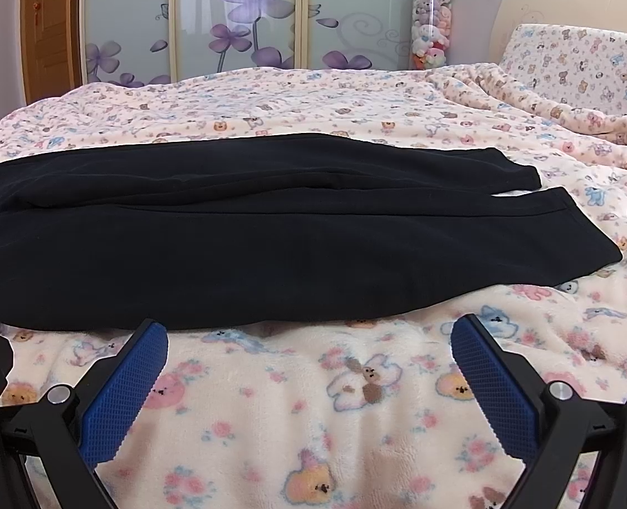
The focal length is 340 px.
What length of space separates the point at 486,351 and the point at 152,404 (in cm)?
15.3

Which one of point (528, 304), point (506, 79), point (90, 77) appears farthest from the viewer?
point (90, 77)

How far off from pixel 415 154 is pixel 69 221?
1.226 ft

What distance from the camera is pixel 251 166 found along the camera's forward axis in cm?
34.1

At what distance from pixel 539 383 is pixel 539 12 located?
1.486 m

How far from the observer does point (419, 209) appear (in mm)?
297

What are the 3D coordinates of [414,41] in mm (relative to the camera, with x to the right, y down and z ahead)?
(626, -1287, 1753)

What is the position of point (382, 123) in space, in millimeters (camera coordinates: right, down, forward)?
(120, -222, 551)

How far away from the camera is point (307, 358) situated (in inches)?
7.46

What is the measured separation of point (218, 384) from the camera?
168 mm

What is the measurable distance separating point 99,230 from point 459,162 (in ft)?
1.271

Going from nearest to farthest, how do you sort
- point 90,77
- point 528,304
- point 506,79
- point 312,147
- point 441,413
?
point 441,413 < point 528,304 < point 312,147 < point 506,79 < point 90,77

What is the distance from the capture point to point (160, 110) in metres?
0.823

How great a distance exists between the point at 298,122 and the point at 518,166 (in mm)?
371

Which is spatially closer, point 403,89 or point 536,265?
point 536,265

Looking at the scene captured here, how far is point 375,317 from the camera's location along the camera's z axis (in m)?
0.222

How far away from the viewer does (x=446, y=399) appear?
0.517ft

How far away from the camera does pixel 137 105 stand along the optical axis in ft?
2.786

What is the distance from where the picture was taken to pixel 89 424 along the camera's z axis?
0.063 meters

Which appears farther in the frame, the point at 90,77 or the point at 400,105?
the point at 90,77

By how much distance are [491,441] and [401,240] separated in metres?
0.162

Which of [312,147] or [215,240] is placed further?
[312,147]

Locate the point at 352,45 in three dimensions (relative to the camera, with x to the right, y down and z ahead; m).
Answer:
(0.262, -1.350, 1.936)
